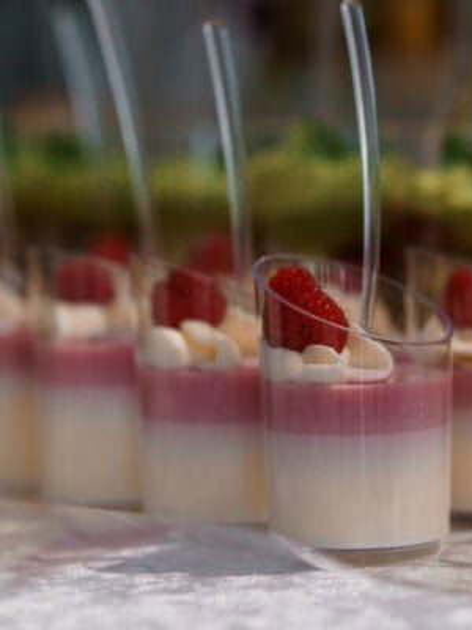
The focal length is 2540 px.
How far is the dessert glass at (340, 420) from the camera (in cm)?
62.7
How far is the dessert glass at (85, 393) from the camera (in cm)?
71.3
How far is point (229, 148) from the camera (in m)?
0.685
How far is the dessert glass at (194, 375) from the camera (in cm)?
66.9
